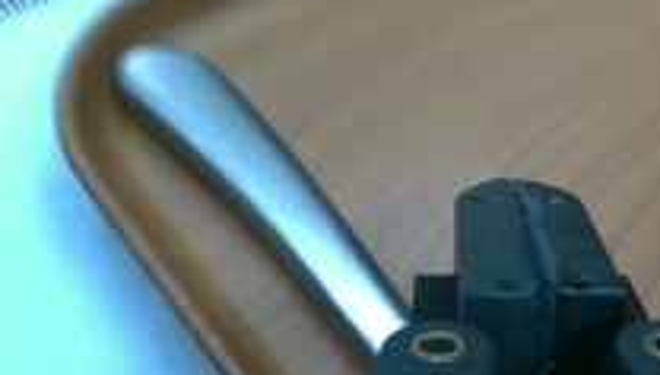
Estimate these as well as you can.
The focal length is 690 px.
From the lens, the knife near (245,189) is about 5.0 inches away.
Checking pixel (502,52) against pixel (655,300), the one with less depth is pixel (655,300).
Between pixel (515,49) and pixel (268,128), the one lying at greater depth is pixel (515,49).
From where the picture was taken, pixel (11,255) is about 5.1 inches away.
Pixel (14,93) appears at a camera distance of 5.9 inches.
The estimated depth of pixel (103,271) from the camera is 5.1 inches.
